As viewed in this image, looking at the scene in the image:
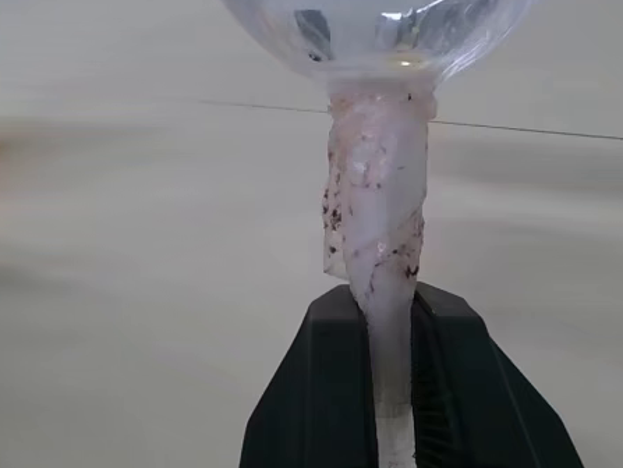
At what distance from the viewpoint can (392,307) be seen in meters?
0.084

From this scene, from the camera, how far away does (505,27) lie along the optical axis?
0.091 meters

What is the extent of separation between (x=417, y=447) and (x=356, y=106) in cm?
5.2

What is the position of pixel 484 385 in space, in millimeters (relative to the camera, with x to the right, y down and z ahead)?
(21, 19, 67)

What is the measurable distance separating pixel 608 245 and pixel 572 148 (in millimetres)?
57

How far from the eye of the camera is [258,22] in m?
0.091

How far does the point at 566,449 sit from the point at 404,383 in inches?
1.16

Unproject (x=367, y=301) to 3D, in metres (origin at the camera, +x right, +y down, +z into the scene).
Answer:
(0.009, 0.010, 0.083)

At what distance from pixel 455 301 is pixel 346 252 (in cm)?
1.8

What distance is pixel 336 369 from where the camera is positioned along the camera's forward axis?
7.0cm

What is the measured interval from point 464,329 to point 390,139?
0.029 m

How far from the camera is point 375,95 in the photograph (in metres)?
0.083

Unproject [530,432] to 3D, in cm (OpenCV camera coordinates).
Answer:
(2.5, 2.3, 6.2)

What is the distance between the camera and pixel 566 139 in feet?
0.703

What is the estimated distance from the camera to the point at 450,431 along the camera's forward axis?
6.3 cm

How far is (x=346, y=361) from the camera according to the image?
0.071 metres

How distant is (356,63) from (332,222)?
0.025m

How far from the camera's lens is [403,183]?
8.1cm
